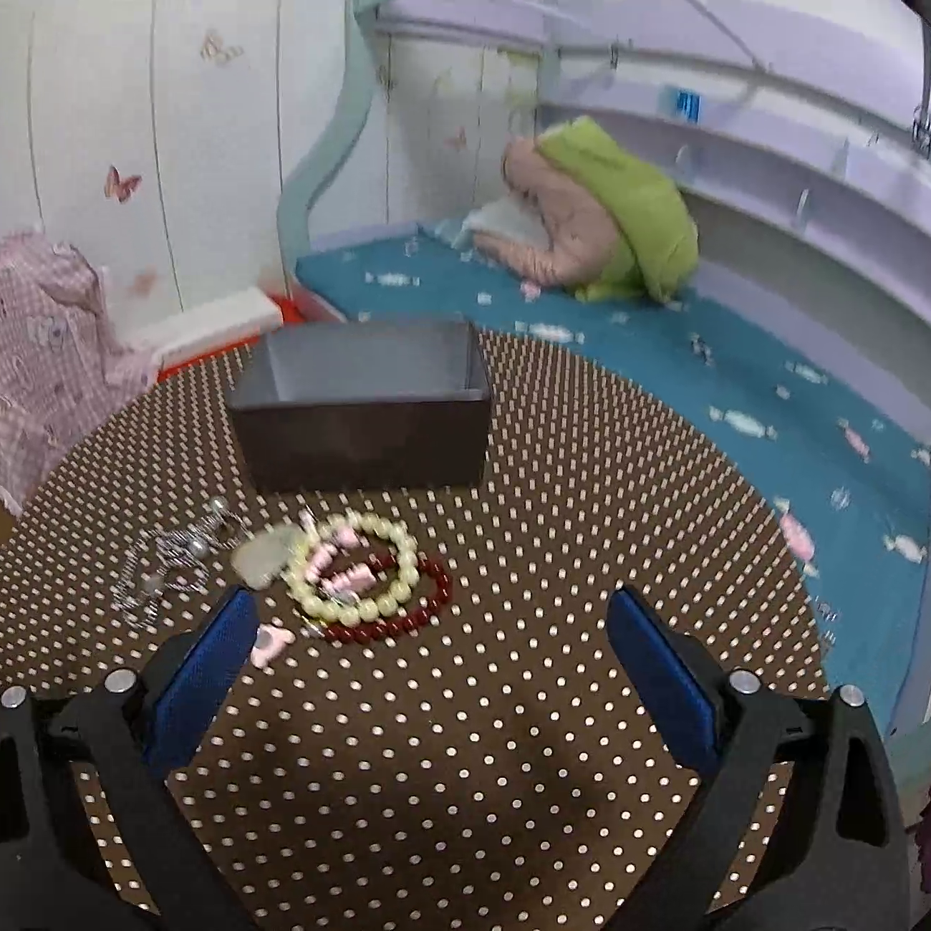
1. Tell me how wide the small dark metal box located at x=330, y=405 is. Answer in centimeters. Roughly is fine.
14 cm or so.
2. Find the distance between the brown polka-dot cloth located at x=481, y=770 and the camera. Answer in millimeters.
Maybe 152 mm.
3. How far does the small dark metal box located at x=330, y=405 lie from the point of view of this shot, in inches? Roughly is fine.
I'd say 9 in.
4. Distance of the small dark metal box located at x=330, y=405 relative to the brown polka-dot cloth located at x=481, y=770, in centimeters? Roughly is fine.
Straight line: 19 cm.
